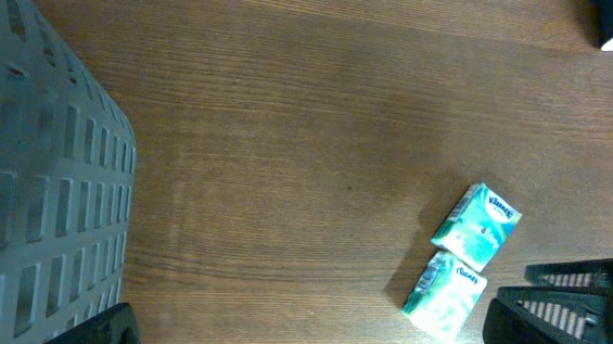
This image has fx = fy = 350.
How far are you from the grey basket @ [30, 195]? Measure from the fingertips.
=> 123 millimeters.
